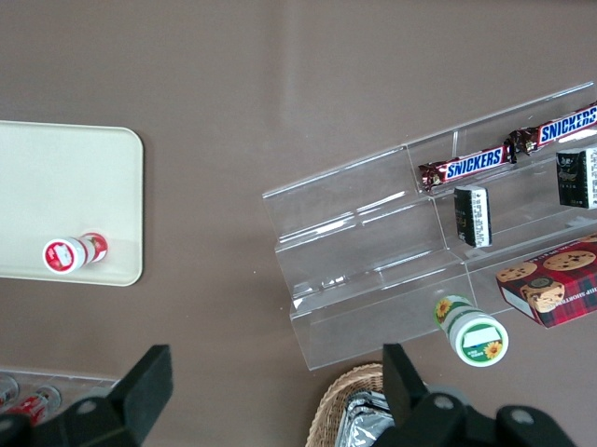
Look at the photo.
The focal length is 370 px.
What's the distance from my viewpoint to the surface at (317, 400) in centimeters? Just the number. 62.4
What's the range from the camera to the surface at (289, 165) in centimeters? Just the number. 56.9
So how far is the surface at (494, 86) from the surface at (289, 165) in centimeters? Just the number. 32.0
From the camera, how far is the surface at (494, 86) in centimeters? Just the number. 54.2
Not the pixel distance, the real one: how far is the surface at (459, 239) from the surface at (317, 400) in centimeters? Just the number. 35.2
